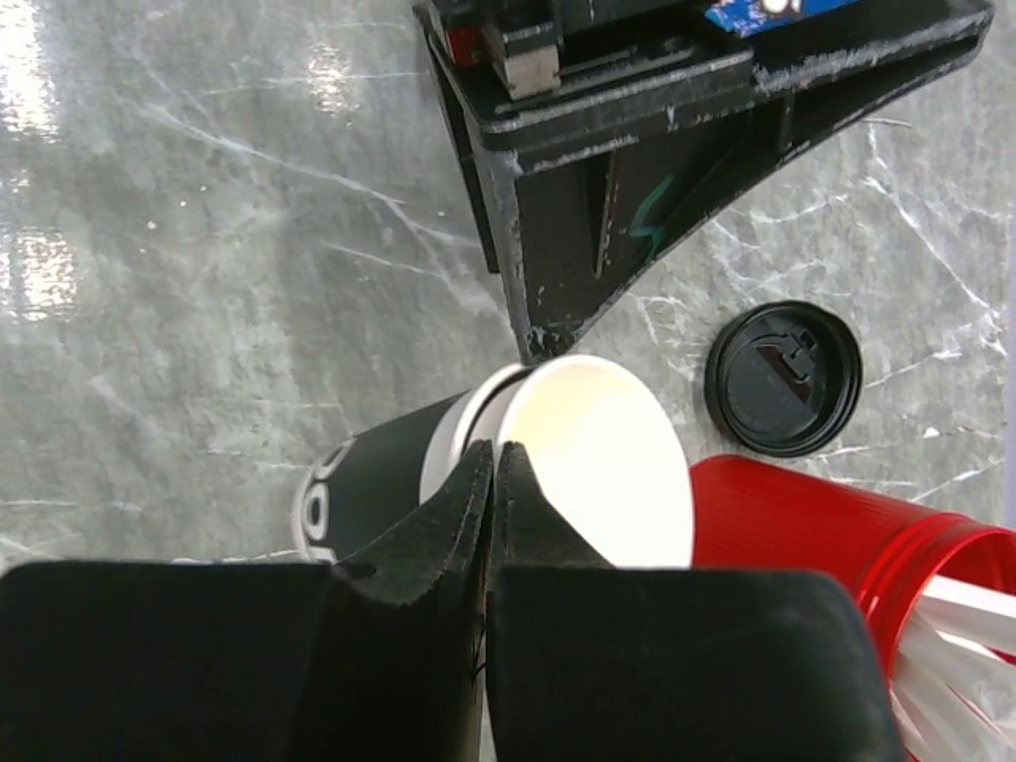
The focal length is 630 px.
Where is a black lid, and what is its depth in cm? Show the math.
Position in the image: (785, 364)
Edges: (749, 447), (819, 308)
Span in the image = sqrt((819 - 749)^2 + (447 - 308)^2) = 156 px
True span ≈ 9.3 cm
Depth = focal length * true span / span in the image = 630 * 9.3 / 156 = 37.6 cm
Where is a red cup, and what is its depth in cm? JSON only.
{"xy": [764, 516], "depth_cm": 31.3}
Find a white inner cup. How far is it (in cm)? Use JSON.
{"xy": [605, 451], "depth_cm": 20.7}
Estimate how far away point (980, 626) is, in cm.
22.1
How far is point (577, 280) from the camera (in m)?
0.155
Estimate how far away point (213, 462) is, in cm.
27.6
